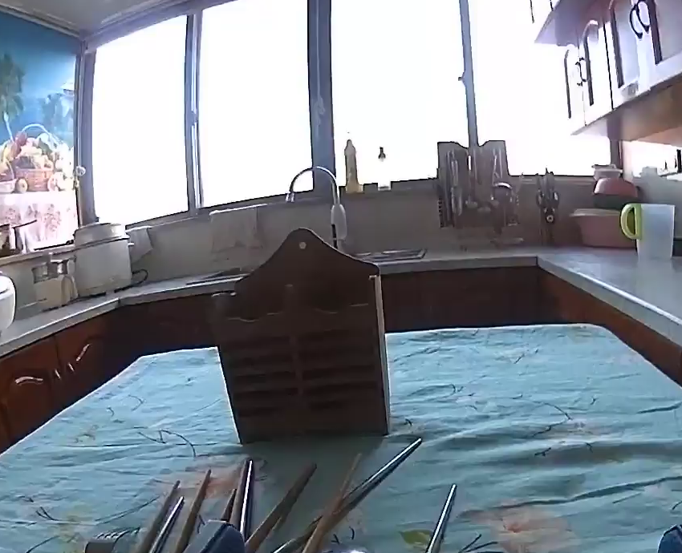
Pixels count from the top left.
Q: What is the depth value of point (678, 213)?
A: 1.404 meters
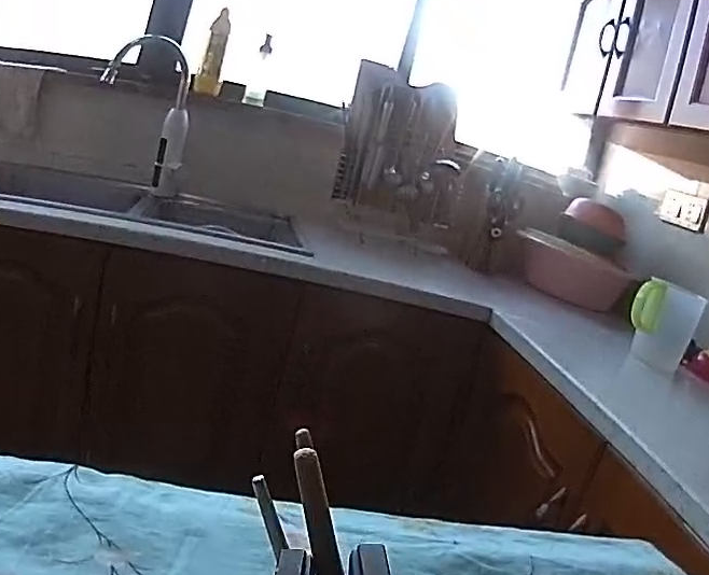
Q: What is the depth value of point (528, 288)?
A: 1.618 meters
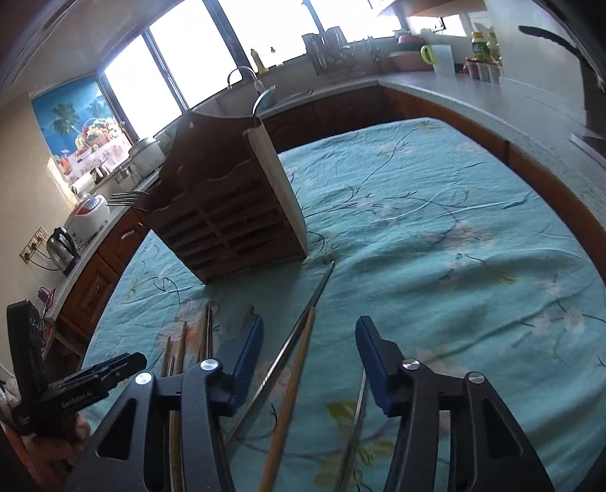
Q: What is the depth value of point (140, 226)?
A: 1.075 meters
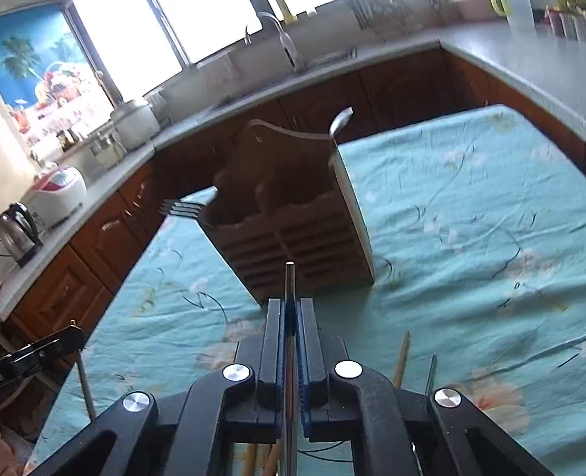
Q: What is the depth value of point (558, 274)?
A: 0.228 meters
